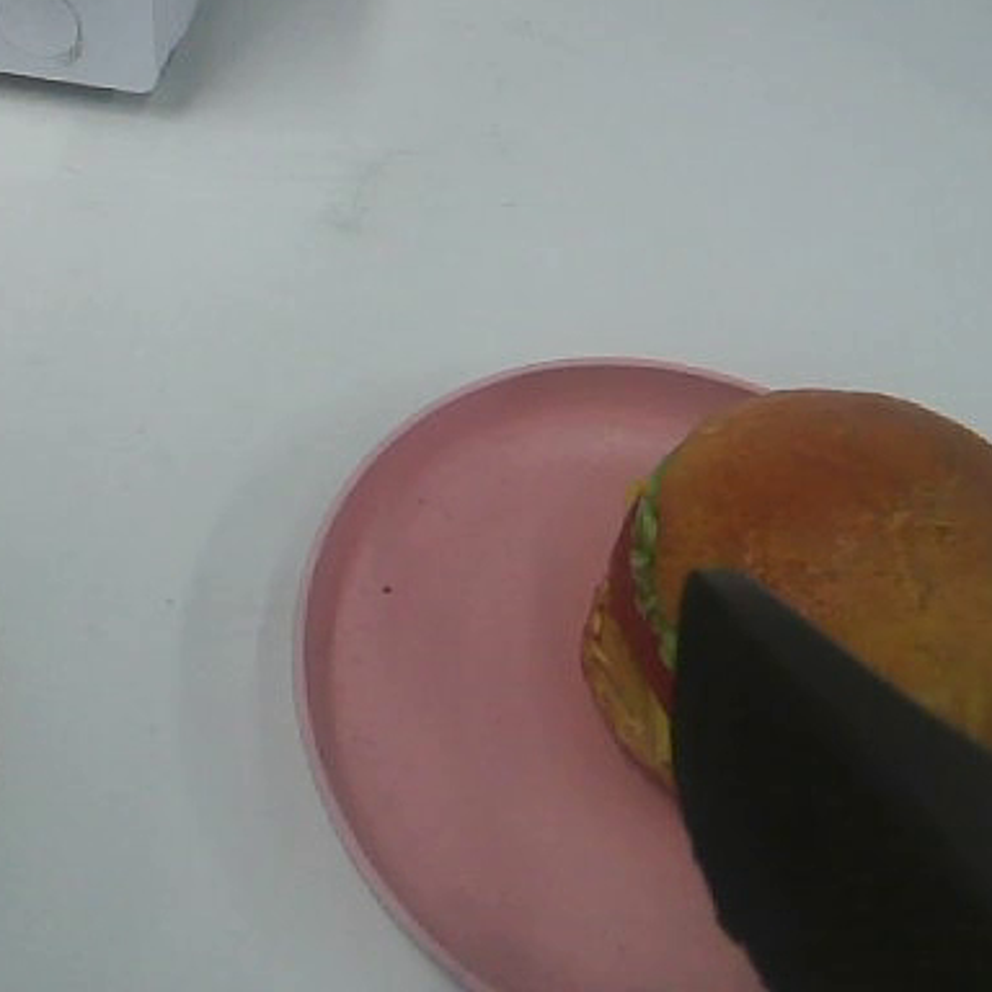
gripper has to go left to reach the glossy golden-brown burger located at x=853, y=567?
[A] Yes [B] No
[B] No
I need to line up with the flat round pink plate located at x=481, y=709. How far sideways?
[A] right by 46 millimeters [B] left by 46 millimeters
[A] right by 46 millimeters
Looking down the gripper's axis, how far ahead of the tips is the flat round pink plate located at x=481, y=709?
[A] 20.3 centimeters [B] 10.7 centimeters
[A] 20.3 centimeters
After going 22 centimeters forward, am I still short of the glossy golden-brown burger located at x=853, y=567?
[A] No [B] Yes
[A] No
